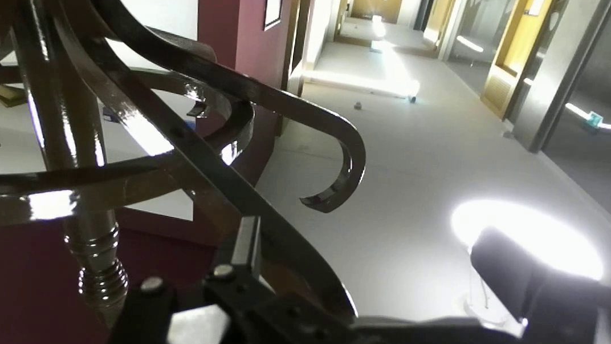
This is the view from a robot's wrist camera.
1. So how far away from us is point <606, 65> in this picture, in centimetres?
About 381.9 centimetres.
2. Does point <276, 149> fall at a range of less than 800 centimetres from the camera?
Yes.
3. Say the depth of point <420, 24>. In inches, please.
About 295.1 inches.
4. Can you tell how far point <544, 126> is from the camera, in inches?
About 168.0 inches.
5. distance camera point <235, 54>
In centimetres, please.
About 159.2 centimetres.
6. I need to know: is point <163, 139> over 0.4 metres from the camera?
No.
